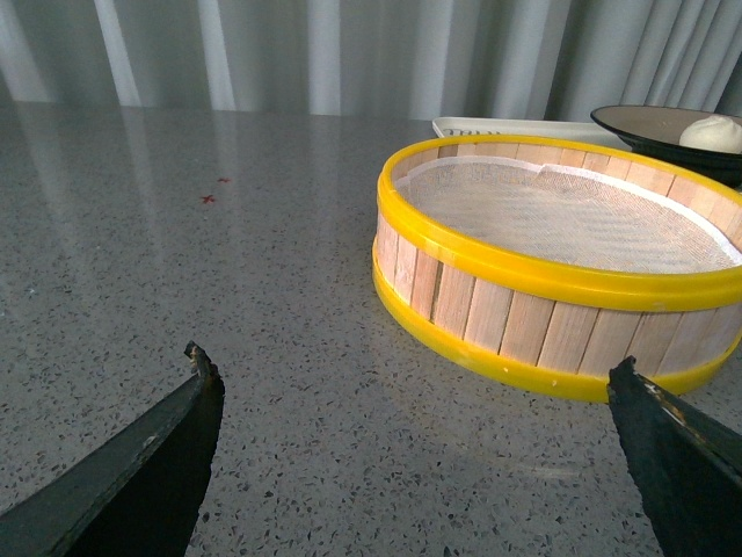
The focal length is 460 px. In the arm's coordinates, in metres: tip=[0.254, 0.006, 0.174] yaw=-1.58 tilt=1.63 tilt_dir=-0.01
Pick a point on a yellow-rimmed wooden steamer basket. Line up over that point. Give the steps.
Yellow-rimmed wooden steamer basket: pixel (542, 325)
Where the gripper would land: below the image
Error right in the image ~ 0.066 m
Error up in the image ~ 0.090 m
Image right, in the arm's axes = (cos(yaw), sin(yaw)) = (cos(-1.58), sin(-1.58)) = (-0.009, -1.000)
Image up, in the arm's axes = (-sin(yaw), cos(yaw)) = (1.000, -0.009)
Move = error right * image right + error up * image up = 0.066 * (-0.009, -1.000) + 0.090 * (1.000, -0.009) = (0.089, -0.067) m
Target = tip + move = (0.254, 0.006) + (0.089, -0.067) = (0.343, -0.061) m
Distance to move = sqrt(0.089**2 + (-0.067)**2) = 0.111 m
Lined up already (within 0.02 m)? 0.111 >= 0.02, so no
